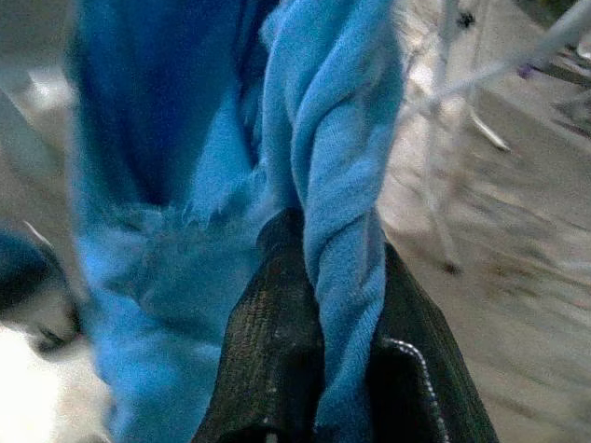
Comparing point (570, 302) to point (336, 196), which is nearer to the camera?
point (336, 196)

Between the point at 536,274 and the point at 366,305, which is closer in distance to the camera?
the point at 366,305

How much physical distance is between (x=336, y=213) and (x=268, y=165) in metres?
0.031

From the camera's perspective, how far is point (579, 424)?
858 millimetres

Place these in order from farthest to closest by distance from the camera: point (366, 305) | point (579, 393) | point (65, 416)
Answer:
point (579, 393) → point (65, 416) → point (366, 305)

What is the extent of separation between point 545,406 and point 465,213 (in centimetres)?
47.6

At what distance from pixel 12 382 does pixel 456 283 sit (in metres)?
0.931

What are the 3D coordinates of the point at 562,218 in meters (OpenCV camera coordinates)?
(0.757, -0.008, 1.065)

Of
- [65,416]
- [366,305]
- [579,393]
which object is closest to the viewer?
[366,305]

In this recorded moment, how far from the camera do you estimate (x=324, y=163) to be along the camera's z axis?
61mm

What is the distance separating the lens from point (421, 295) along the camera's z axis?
6.5 cm

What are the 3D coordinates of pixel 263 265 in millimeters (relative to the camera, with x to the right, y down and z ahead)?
(-6, 8, 69)

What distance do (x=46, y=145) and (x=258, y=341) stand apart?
3.425 feet

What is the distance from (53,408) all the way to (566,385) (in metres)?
1.079

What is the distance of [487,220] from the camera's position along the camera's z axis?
1004 mm

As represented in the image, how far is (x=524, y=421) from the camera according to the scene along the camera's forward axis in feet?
2.758

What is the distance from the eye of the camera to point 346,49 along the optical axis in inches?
2.44

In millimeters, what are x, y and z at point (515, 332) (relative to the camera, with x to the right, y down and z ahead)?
(524, 264, 898)

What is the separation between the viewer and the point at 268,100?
0.255 ft

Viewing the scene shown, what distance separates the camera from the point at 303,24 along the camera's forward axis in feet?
0.220

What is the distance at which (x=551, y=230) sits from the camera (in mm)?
1038

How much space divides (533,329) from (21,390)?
1085 millimetres

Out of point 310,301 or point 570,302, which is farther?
point 570,302
